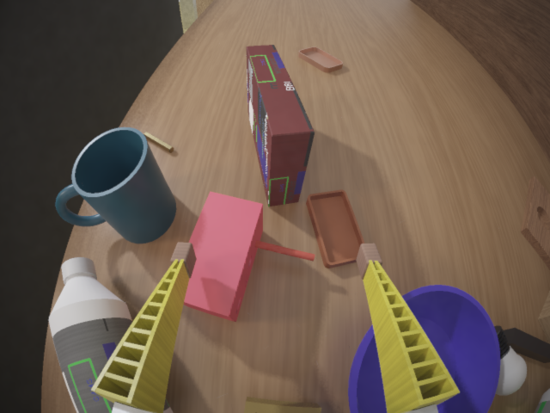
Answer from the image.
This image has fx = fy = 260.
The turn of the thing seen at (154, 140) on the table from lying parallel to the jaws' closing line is 32°.
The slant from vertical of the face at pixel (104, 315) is 38°.
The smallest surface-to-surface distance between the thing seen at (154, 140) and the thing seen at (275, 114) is 3.5 inches.
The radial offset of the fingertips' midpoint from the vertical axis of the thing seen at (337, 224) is 2.9 inches.
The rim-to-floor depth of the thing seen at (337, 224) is 0.3 inches.
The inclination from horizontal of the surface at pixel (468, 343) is 70°.
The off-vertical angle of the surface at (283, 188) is 0°.
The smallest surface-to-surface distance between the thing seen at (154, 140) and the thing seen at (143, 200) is 1.6 inches.
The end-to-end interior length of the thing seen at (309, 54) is 2.7 inches.
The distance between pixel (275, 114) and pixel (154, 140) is 6.7 inches.
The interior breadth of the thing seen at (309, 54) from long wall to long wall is 1.6 inches.
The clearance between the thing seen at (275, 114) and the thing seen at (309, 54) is 5.3 inches.
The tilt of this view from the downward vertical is 30°.
